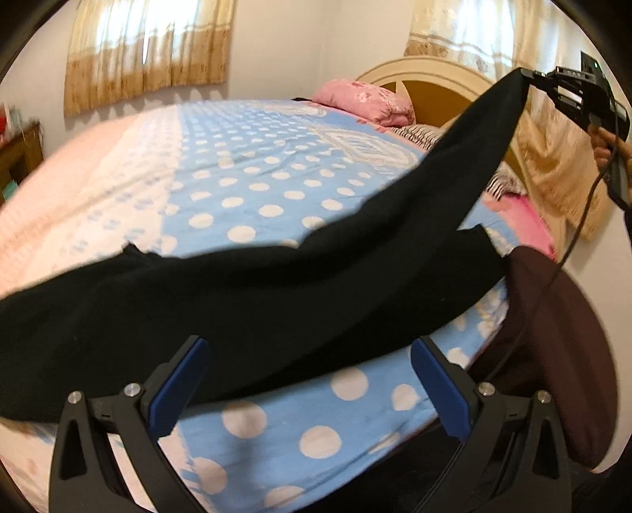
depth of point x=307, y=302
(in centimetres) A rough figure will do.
Roughly 20 cm

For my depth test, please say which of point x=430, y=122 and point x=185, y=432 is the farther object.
Point x=430, y=122

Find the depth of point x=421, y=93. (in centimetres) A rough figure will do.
Roughly 102 cm

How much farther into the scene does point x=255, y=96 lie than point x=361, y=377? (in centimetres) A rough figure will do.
Roughly 157 cm

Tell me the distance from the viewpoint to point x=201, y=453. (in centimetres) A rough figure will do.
Roughly 12 cm

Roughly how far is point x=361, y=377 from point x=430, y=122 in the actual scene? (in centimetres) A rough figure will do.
Roughly 143 cm

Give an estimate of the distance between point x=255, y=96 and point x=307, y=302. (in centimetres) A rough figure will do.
Roughly 229 cm

